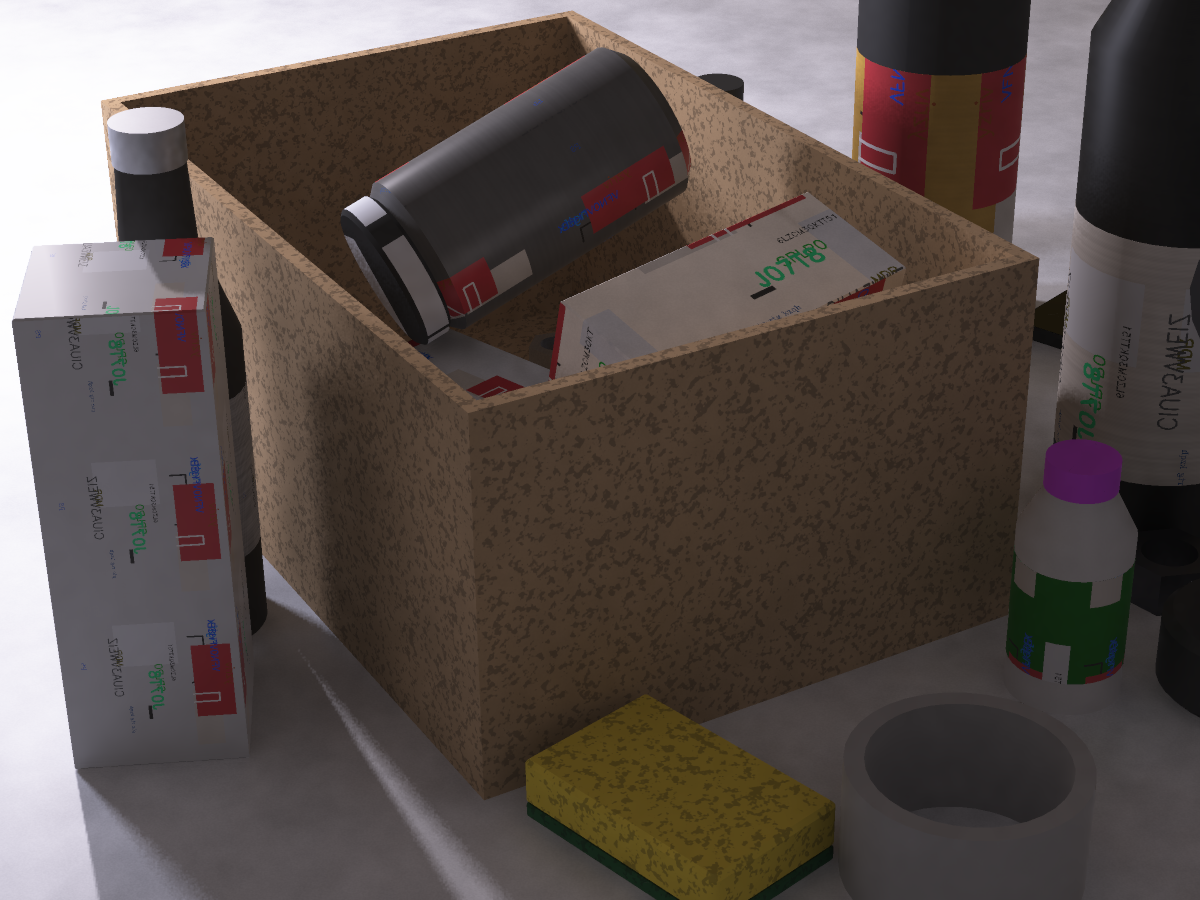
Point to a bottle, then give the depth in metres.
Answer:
(1071,584), 0.935 metres

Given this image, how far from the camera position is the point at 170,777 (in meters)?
0.933

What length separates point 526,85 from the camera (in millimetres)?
1237

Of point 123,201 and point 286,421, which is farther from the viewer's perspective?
point 286,421

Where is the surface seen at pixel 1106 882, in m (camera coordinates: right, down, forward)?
(0.187, 0.160, 0.870)

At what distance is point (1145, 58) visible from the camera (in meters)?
0.969

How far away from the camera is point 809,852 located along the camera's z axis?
869mm

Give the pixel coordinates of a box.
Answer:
(138, 498)

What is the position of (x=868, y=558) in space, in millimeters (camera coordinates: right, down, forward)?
(111, 45, 973)

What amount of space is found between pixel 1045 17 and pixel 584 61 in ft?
2.640

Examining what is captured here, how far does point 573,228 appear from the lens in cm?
103.1

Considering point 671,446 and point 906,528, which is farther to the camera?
point 906,528

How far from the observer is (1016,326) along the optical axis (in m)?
0.961

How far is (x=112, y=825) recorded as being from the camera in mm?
906

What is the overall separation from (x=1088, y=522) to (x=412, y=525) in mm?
266

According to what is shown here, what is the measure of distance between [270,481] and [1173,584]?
15.70 inches

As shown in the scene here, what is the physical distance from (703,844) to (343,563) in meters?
0.224

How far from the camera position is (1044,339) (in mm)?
1267

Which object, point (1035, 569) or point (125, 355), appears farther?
point (1035, 569)
